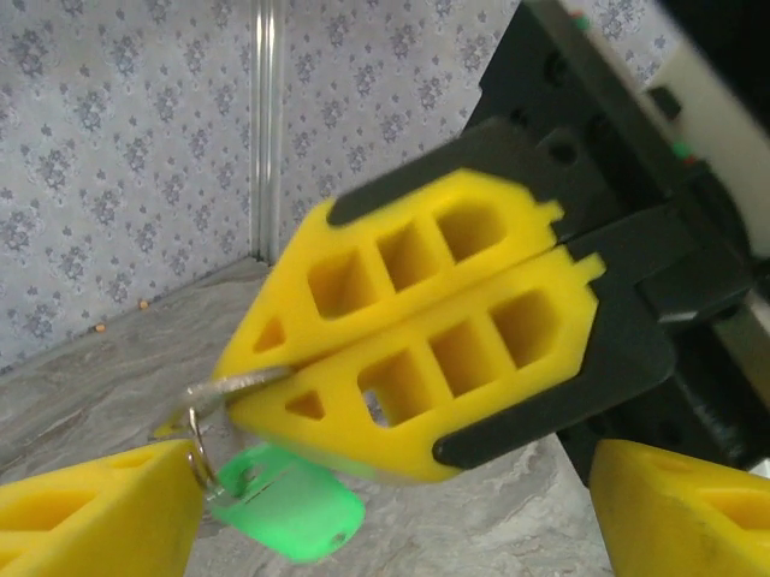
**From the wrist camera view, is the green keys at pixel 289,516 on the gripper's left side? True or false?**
True

